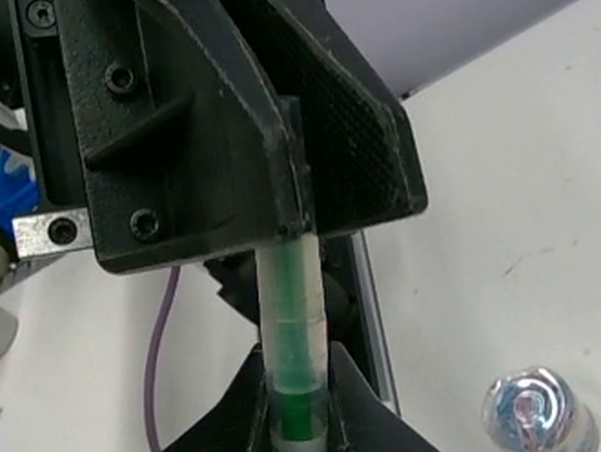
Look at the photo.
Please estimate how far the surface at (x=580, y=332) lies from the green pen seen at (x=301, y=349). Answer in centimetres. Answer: 44.7 centimetres.
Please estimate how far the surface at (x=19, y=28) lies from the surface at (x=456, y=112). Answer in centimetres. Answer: 59.4 centimetres.
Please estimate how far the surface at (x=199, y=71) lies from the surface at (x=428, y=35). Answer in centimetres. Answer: 70.5 centimetres.
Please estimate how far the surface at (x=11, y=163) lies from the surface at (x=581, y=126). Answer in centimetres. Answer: 93.1 centimetres.
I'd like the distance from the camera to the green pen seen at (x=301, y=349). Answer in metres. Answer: 0.102 metres.
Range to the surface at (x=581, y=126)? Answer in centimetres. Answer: 60.1 centimetres.
